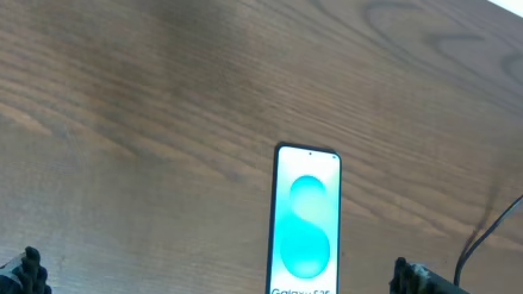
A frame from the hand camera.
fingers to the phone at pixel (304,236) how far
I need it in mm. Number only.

305

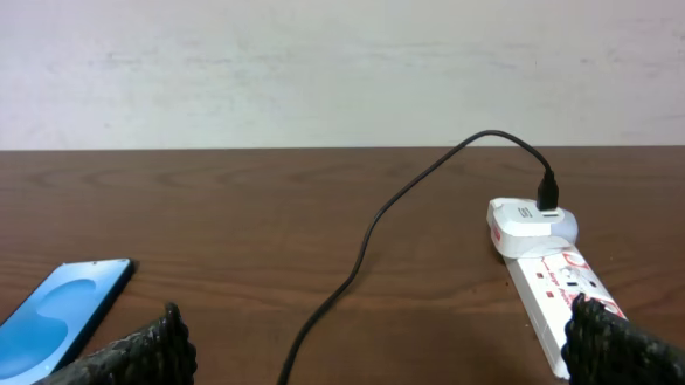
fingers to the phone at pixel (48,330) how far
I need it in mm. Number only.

333

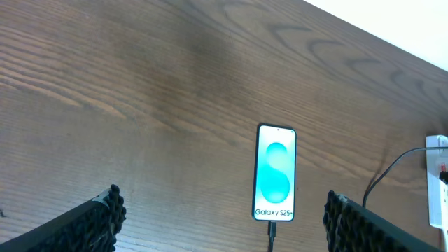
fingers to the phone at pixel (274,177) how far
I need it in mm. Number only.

305

